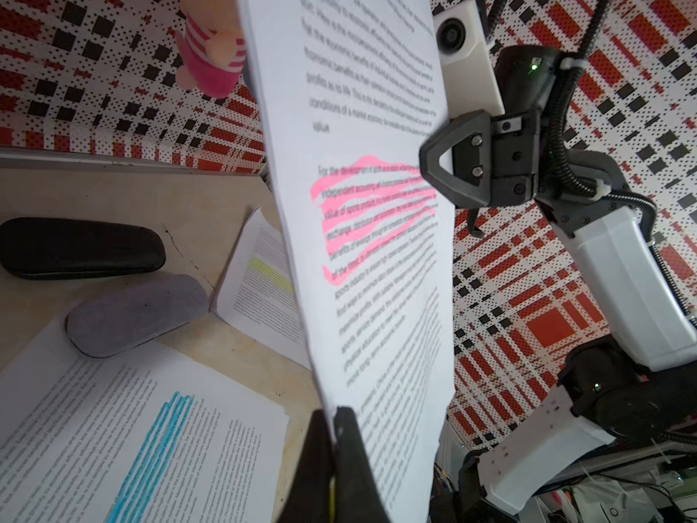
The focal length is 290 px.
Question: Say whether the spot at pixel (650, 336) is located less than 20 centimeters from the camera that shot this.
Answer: no

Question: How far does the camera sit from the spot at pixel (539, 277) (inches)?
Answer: 27.1

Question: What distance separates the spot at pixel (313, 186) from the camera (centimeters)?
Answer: 8.8

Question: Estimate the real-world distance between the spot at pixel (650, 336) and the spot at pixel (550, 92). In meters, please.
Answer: 0.258

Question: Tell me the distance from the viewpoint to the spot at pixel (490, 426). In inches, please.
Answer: 31.4

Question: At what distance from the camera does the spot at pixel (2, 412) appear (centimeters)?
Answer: 22.5

